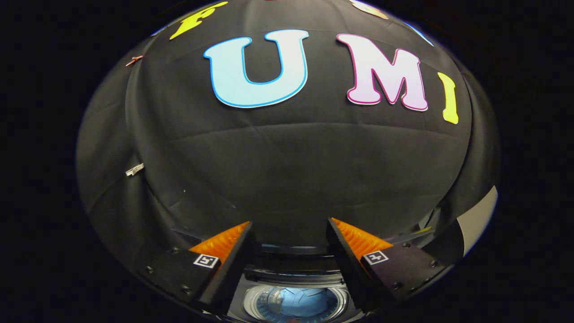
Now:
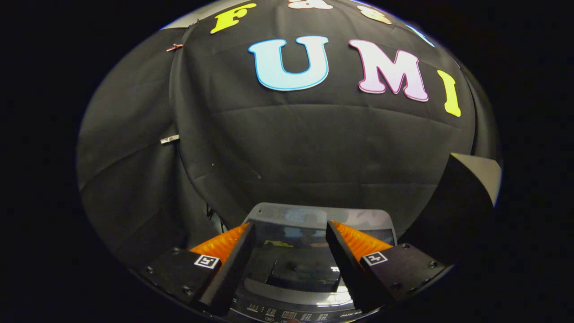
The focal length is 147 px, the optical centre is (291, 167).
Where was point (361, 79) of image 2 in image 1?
[351, 86]
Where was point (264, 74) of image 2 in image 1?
[222, 86]
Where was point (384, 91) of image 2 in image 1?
[378, 101]
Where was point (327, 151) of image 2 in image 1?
[306, 178]
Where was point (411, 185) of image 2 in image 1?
[400, 200]
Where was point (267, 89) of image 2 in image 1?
[228, 107]
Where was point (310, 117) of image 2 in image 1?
[283, 140]
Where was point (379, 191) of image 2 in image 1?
[365, 210]
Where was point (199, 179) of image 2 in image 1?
[173, 206]
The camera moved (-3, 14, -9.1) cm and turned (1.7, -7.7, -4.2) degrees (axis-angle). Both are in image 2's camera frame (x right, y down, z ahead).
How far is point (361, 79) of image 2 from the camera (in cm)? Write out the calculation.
Same point in image 1: (351, 86)
Lens distortion: too large to triangulate
Estimated depth ≈ 41.4 cm
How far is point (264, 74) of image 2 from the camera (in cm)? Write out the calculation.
Same point in image 1: (222, 86)
Lens distortion: too large to triangulate
Estimated depth ≈ 46.1 cm
